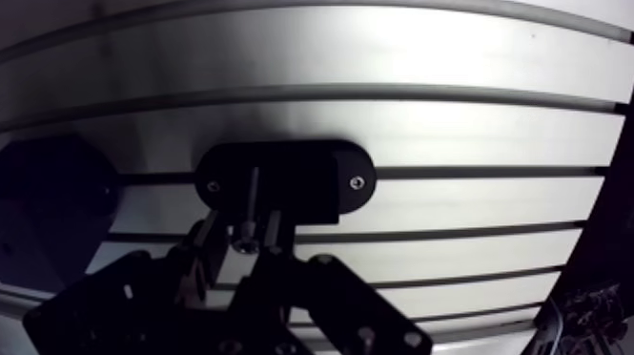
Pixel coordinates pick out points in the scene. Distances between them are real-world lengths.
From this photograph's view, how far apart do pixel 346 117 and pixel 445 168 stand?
7.2cm

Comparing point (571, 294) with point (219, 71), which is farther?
point (571, 294)

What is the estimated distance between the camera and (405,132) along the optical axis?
0.645ft

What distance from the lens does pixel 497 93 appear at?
0.189m

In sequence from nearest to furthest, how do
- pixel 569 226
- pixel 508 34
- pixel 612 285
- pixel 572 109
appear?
pixel 508 34
pixel 572 109
pixel 569 226
pixel 612 285

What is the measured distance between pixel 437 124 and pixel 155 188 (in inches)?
6.89

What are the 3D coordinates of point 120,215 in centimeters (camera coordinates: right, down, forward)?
(-13.8, 2.6, 23.0)

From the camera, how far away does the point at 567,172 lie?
0.214 m

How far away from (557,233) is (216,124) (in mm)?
258

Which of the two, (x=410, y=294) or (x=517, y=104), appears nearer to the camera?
(x=517, y=104)

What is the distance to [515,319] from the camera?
0.299 m

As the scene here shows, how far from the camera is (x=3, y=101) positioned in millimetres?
178

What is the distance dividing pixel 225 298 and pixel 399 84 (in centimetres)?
20.7

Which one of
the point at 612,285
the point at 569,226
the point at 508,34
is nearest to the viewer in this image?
the point at 508,34

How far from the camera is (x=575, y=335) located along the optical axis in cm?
161.6

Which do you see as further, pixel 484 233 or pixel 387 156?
pixel 484 233

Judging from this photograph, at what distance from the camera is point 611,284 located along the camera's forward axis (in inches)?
65.73

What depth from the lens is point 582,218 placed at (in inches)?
9.09

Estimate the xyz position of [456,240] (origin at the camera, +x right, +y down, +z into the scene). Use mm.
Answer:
(98, 43, 241)

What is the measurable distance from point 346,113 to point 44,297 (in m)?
0.362

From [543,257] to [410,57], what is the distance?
0.203 metres

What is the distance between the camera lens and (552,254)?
0.251m

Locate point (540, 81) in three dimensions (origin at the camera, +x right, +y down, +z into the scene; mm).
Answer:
(128, -56, 176)
